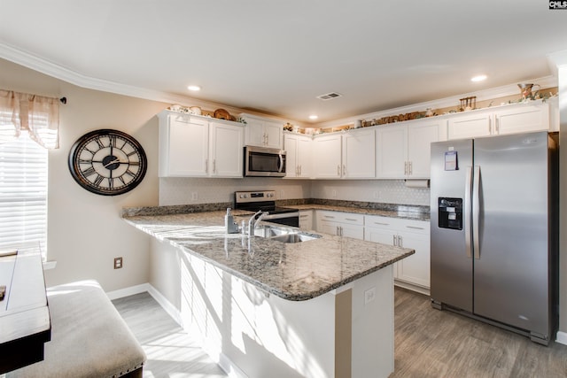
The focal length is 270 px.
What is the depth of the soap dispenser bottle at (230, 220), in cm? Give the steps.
Opposite edges: (228, 207), (233, 233)
Physical span ~ 21.7 cm
Span in pixels = sqrt((233 - 228)**2 + (233 - 207)**2) = 26 px
Depth = focal length * physical span / span in pixels = 270 * 21.7 / 26 = 225.3 cm
